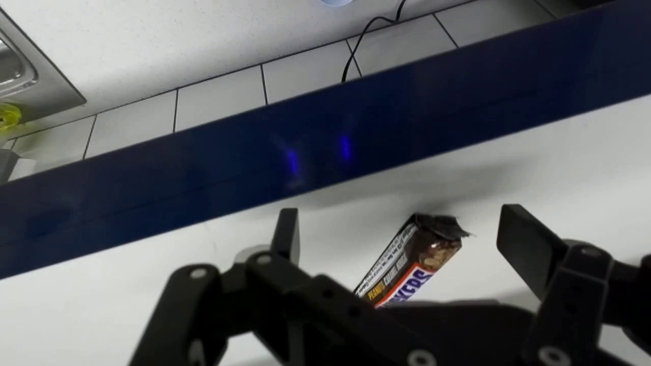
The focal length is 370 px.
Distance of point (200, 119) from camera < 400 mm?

no

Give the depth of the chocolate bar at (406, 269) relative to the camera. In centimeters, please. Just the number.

22.2

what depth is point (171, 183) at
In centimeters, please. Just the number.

20.4

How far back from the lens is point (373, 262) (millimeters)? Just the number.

248

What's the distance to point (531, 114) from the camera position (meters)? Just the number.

0.183

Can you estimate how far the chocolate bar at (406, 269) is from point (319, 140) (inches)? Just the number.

3.7

